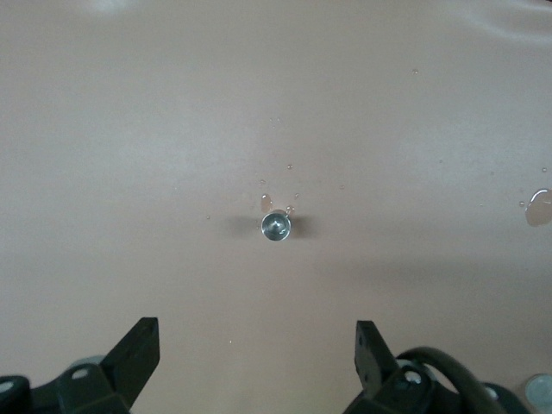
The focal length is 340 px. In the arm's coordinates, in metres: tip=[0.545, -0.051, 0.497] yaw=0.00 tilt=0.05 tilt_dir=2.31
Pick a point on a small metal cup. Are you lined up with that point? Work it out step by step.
Small metal cup: at (277, 223)
Spot straight below the gripper: (281, 236)
Error right in the picture ≈ -0.007 m
Error up in the picture ≈ 0.020 m
Picture right, in the arm's axes = (cos(yaw), sin(yaw)) = (cos(0.00), sin(0.00)) = (1.000, 0.000)
Picture up, in the arm's axes = (-sin(yaw), cos(yaw)) = (0.000, 1.000)
Move = error right × picture right + error up × picture up = -0.007 × (1.000, 0.000) + 0.020 × (0.000, 1.000) = (-0.007, 0.020) m
New position = tip + move = (0.545, -0.051) + (-0.007, 0.020) = (0.538, -0.031) m
Distance to move = √((-0.007)² + 0.020²) = 0.021 m
Lined up (within 0.02 m)? 0.021 ≥ 0.02, so no
